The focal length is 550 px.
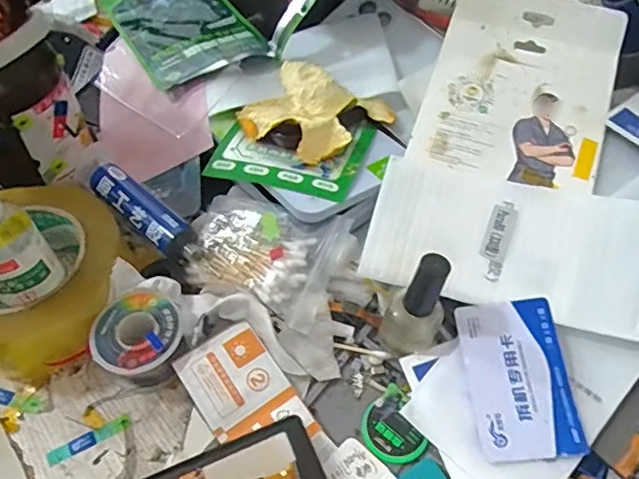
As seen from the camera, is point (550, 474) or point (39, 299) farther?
point (39, 299)

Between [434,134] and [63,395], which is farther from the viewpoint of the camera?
[434,134]

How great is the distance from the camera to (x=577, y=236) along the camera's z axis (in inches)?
12.95

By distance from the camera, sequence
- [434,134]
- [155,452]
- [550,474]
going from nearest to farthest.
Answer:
1. [550,474]
2. [155,452]
3. [434,134]

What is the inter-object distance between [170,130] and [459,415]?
281mm

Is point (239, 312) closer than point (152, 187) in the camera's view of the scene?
Yes

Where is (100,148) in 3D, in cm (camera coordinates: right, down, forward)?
(-16.4, -6.8, 41.1)

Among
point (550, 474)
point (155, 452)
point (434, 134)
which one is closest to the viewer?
point (550, 474)

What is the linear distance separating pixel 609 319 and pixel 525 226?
7.1 cm

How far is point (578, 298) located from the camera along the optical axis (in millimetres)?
316

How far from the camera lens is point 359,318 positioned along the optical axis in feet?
1.153

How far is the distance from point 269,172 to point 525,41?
210 millimetres

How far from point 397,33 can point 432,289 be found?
0.236 m

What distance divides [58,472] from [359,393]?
17.5 cm

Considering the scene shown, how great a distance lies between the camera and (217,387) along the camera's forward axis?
318 mm

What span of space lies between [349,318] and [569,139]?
18.7 cm

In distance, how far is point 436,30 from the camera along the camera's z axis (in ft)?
1.367

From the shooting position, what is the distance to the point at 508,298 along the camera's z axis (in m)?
0.324

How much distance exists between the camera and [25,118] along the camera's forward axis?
13.47 inches

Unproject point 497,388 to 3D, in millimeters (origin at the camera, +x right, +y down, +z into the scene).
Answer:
(98, 82, 302)

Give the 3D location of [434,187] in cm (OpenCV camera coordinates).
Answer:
(7.4, -3.3, 35.6)

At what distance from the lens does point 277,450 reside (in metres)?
0.279

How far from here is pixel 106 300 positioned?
1.095 feet
